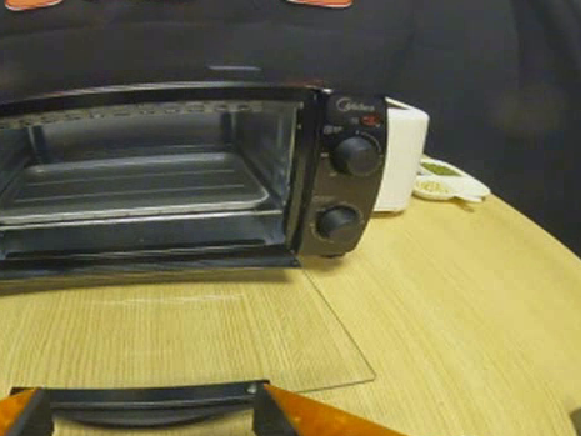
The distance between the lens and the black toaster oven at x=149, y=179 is 15.0in.
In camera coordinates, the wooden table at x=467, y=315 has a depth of 12.9in.
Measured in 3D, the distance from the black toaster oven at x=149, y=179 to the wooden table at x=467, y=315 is 13.0in.
